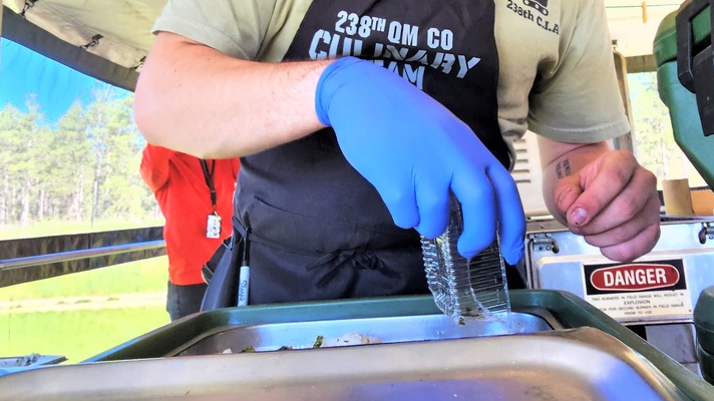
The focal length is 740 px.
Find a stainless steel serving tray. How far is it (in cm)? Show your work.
Location: (361, 333)
Edges: (182, 352), (551, 322)
Size in pixels = √((551 − 182)² + (352 − 322)²) = 370 px
True size ≈ 32.0 cm
Distance from the camera = focal length × true size / size in pixels = 740 × 32.0 / 370 = 64.0 cm
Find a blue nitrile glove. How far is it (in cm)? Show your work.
Location: (420, 157)
Edges: (324, 69), (521, 249)
Size in pixels = √((521 − 324)² + (249 − 69)²) = 267 px
True size ≈ 21.7 cm
Distance from the camera = focal length × true size / size in pixels = 740 × 21.7 / 267 = 60.1 cm
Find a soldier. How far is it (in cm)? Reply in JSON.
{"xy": [414, 1], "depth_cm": 79.0}
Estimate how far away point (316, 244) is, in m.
0.764
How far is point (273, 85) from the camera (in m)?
0.664
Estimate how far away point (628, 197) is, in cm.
75.4
